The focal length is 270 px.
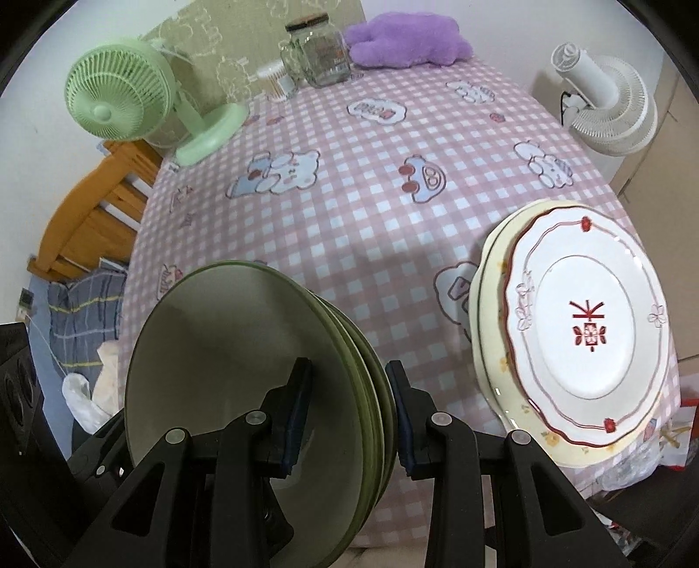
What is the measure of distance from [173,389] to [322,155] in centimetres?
29.3

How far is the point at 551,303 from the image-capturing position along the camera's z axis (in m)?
0.156

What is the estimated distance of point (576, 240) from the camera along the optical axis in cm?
15.1

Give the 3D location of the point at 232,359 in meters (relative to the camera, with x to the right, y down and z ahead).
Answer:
(-0.061, 0.032, 0.130)

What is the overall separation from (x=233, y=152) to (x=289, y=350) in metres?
0.379

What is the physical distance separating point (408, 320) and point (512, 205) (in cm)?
15.6

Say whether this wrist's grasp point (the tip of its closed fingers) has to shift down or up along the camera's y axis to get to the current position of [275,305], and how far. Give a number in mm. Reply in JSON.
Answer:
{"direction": "up", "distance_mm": 34}

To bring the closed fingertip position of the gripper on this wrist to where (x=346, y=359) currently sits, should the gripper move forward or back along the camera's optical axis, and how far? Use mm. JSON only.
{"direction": "back", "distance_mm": 56}

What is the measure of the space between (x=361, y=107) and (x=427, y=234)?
0.787ft

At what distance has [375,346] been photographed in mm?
208

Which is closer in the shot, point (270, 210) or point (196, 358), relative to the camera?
point (196, 358)

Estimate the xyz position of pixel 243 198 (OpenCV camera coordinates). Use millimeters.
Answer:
(-131, -128, 305)

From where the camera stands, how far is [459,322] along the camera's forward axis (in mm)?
198

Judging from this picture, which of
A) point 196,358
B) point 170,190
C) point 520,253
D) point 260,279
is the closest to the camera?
point 260,279

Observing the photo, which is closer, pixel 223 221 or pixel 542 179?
pixel 542 179

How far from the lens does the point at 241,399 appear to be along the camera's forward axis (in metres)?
0.133

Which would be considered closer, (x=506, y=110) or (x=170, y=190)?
(x=506, y=110)

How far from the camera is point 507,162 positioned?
0.231 metres

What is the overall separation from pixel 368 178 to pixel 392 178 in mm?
27

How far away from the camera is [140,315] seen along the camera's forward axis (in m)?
0.295

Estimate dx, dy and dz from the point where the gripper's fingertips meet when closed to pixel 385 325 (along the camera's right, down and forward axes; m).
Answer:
(0.029, -0.016, 0.083)

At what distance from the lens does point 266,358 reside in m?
0.127

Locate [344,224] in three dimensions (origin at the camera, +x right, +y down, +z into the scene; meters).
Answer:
(-0.002, -0.072, 0.252)

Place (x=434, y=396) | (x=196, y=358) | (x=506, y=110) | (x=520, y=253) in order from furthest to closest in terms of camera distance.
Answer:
(x=506, y=110) > (x=434, y=396) > (x=520, y=253) > (x=196, y=358)

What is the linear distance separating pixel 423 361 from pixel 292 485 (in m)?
0.129

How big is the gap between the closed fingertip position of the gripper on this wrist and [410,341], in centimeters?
8.8

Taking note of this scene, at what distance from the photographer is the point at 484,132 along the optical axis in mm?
252
